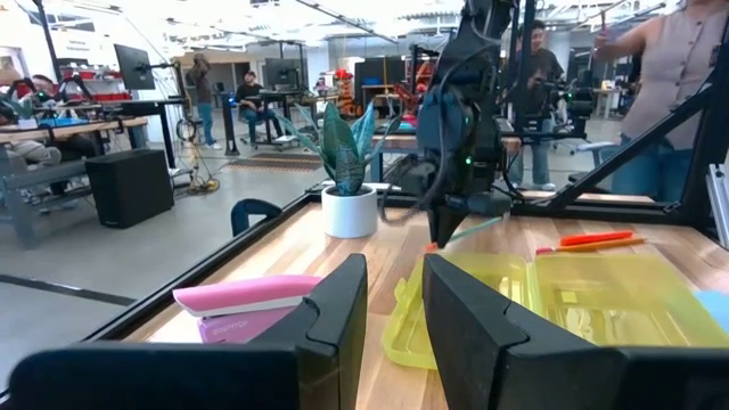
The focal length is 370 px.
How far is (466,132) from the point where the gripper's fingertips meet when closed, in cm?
35.4

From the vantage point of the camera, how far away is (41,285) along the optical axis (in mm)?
2112

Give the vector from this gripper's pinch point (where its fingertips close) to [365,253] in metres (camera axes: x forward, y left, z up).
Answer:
(0.466, 0.013, -0.051)

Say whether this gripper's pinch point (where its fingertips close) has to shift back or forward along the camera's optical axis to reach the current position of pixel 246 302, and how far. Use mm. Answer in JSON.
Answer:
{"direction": "forward", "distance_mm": 228}

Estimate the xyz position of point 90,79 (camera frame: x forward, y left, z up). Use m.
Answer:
(3.511, 2.661, 1.244)

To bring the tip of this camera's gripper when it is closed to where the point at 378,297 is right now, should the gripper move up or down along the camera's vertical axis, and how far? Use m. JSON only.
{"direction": "down", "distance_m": 0.091}

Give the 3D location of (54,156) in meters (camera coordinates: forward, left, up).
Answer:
(2.968, 2.546, 0.421)

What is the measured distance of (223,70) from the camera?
463.8 centimetres

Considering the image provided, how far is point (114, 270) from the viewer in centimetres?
225.4

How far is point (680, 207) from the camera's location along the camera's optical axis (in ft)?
2.071

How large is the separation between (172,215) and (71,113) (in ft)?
3.665

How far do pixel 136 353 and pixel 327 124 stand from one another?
0.528m

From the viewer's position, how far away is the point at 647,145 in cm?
61.3

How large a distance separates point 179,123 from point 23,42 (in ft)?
4.749

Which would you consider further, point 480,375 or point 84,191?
point 84,191

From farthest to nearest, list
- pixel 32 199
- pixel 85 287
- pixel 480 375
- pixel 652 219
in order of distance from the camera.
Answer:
pixel 32 199
pixel 85 287
pixel 652 219
pixel 480 375

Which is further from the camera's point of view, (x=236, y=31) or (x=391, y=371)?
(x=236, y=31)

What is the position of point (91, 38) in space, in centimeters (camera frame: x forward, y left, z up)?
(382.6, 288.8, 178.6)

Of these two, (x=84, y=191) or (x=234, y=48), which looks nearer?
(x=84, y=191)

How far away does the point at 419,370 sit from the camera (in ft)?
1.100

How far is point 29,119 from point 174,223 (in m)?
1.253

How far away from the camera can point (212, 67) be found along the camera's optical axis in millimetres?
4547

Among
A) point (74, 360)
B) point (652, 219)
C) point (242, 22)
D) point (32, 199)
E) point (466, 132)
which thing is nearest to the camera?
point (74, 360)

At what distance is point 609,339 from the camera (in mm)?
364

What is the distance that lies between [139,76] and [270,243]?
148.75 inches

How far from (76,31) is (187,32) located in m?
1.097

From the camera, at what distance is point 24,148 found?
9.188ft
